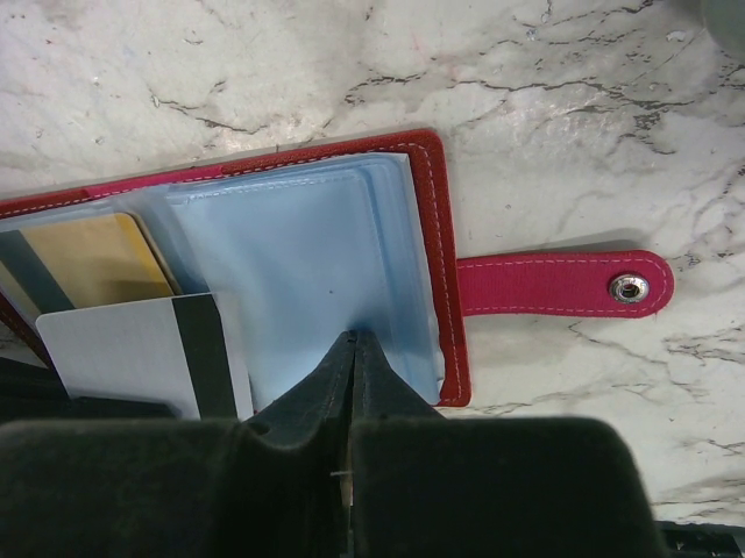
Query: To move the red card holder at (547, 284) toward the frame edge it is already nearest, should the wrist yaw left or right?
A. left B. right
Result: A.
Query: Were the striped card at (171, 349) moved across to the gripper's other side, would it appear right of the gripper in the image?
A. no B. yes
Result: B.
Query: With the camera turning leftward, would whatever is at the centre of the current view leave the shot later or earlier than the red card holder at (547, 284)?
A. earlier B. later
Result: B.
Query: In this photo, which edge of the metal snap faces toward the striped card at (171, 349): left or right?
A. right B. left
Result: B.
